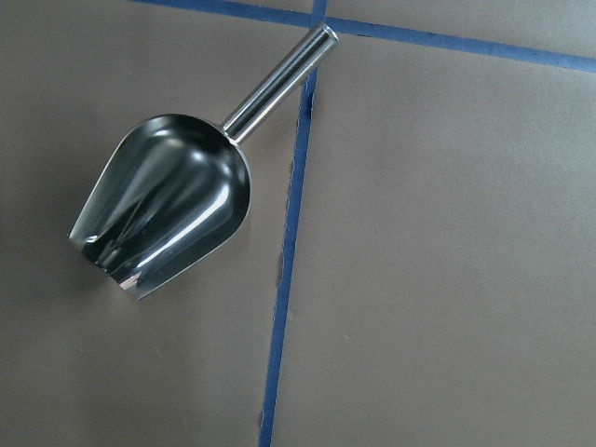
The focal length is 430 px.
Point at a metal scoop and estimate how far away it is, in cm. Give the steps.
Location: (169, 199)
Edge pixels: (98, 266), (332, 31)
Span in pixels = sqrt((332 - 98)^2 + (266 - 31)^2) = 332 px
Actual span: about 23.5 cm
Distance from the camera = focal length * actual span / span in pixels = 430 * 23.5 / 332 = 30.4 cm
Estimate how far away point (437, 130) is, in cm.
33.9
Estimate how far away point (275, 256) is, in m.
0.34
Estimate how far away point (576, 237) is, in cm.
35.8
